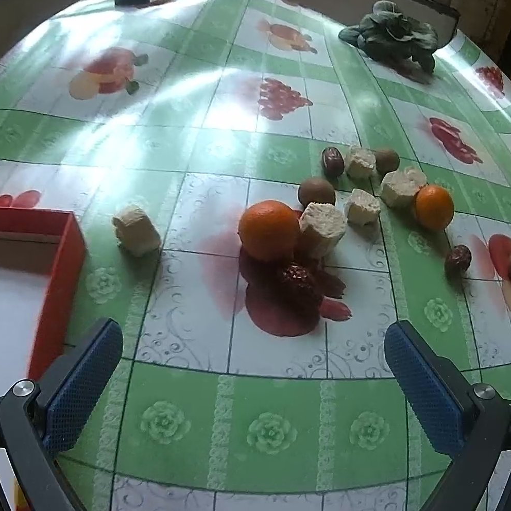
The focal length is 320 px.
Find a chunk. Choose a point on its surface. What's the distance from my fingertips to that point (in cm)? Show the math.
Where the fingertips would meet: pixel (252, 320), depth ≈ 13.1 cm
Chunk: pixel (135, 230), depth ≈ 16.3 cm
Ahead = object depth − fingertip depth = 16.3 − 13.1 = 3.2 cm
Right of the fingertips ≈ -6.3 cm
Down from the fingertips ≈ -3.9 cm
Straight-line distance = √(ahead² + right² + down²) = √(3.2² + (-6.3)² + (-3.9)²) = 8.1 cm
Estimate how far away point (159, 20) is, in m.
0.34
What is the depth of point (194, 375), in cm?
14.1
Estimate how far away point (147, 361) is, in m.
0.14
